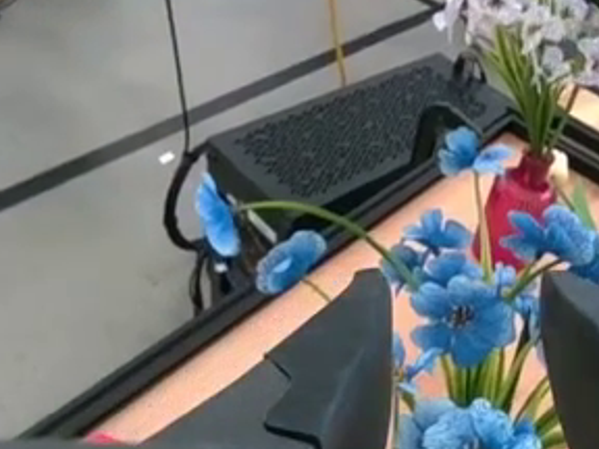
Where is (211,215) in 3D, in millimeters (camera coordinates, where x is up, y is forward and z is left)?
(4, 285, 35)

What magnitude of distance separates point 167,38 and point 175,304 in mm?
1214

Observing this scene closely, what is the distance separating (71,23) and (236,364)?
2251mm

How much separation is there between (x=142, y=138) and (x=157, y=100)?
0.656 feet

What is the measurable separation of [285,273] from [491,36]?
280 millimetres

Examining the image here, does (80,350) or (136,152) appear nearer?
(80,350)

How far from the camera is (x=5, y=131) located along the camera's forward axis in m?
2.056

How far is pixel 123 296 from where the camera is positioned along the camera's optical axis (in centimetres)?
166.4

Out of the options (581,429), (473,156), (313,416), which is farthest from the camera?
(473,156)

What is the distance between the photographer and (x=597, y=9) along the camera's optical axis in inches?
17.33

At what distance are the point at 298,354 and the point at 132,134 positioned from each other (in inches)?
82.32

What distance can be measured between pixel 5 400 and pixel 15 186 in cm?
65.3

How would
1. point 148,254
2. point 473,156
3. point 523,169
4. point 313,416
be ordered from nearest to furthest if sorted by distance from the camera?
point 313,416, point 473,156, point 523,169, point 148,254

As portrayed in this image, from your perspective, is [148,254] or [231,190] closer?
[231,190]

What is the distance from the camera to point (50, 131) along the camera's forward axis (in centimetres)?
207.0

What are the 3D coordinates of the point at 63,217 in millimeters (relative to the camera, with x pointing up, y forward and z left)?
(21, 1835, 593)

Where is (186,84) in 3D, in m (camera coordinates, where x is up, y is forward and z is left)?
(0.472, 2.321, 0.370)

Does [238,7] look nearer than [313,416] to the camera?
No

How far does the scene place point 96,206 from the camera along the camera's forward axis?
1.867m

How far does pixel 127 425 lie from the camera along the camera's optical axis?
0.498m

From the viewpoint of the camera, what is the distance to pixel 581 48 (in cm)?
45.7

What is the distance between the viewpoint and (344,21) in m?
2.784

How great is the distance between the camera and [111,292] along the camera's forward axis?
167.2 cm
